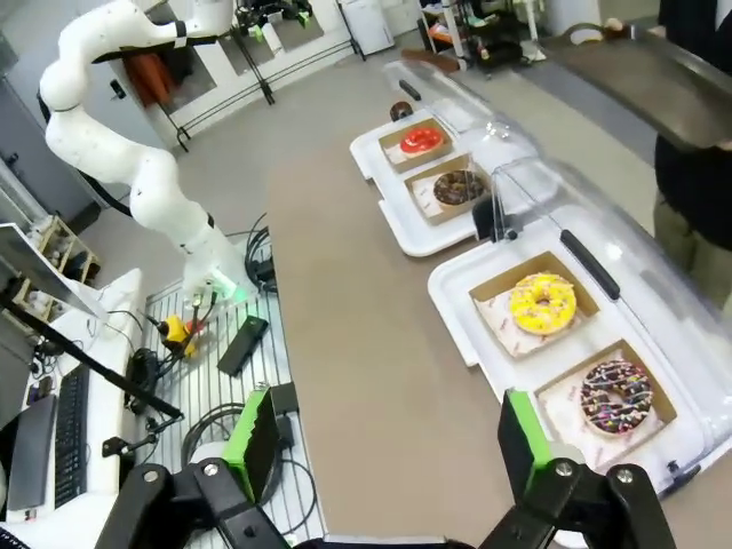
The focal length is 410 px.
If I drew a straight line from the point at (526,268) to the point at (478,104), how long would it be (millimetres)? ~301 mm
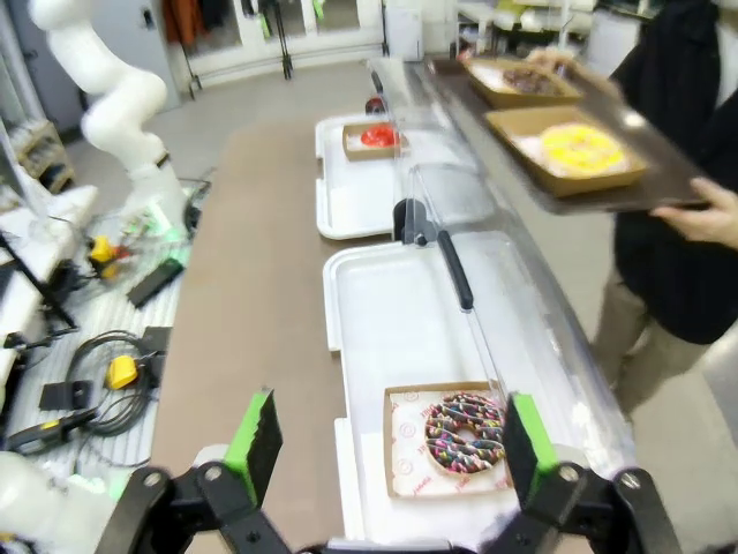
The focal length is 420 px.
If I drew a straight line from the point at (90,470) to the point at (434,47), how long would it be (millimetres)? ~4362 mm
